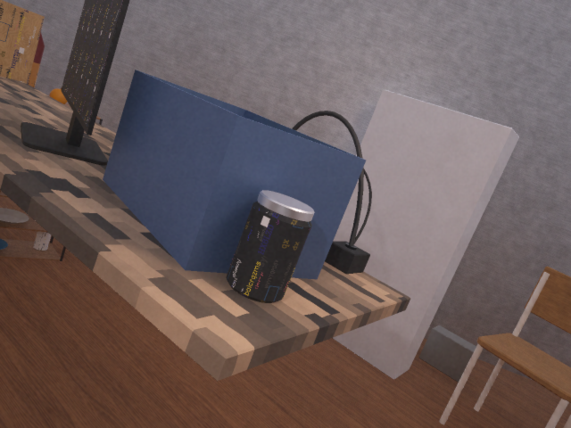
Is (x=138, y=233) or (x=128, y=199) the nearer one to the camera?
(x=138, y=233)

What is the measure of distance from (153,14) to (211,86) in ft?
1.896

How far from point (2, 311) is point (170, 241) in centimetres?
150.9

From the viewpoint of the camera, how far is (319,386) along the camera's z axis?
7.022 ft

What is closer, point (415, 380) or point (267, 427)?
point (267, 427)

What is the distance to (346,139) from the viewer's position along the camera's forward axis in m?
3.037

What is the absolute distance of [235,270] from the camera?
626mm

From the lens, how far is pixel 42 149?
3.098ft

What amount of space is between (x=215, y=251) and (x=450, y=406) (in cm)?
197.2

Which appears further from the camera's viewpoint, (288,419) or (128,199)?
(288,419)

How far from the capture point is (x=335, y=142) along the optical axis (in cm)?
304.5

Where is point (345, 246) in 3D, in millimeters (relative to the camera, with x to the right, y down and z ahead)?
(120, 65, 930)

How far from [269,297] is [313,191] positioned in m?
0.188

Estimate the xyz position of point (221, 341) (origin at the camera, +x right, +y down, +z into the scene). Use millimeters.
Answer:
(-67, 134, 493)

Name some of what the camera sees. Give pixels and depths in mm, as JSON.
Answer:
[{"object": "jar", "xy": [269, 247], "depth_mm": 602}]

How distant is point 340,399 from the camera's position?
6.877 ft

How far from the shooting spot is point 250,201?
65.6 cm

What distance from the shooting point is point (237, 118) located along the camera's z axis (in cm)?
59.3
